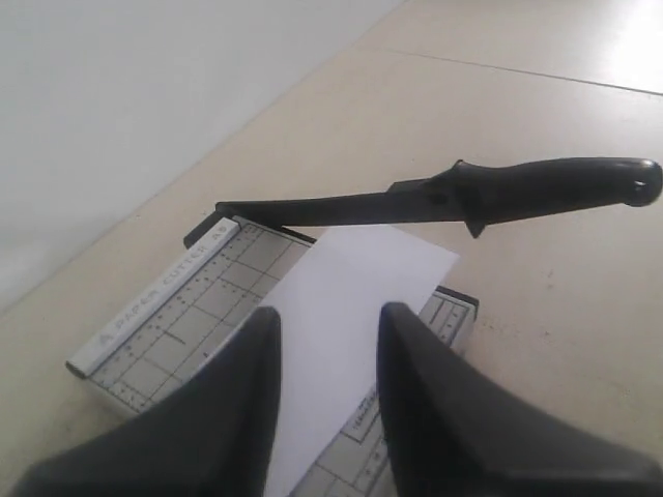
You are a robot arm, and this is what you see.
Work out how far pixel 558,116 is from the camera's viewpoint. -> 57 centimetres
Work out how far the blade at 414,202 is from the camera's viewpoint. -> 33 centimetres
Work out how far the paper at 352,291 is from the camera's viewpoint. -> 39 centimetres
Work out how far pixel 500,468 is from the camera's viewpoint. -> 6 centimetres
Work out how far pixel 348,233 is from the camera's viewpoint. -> 44 centimetres
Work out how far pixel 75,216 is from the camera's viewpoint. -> 47 centimetres
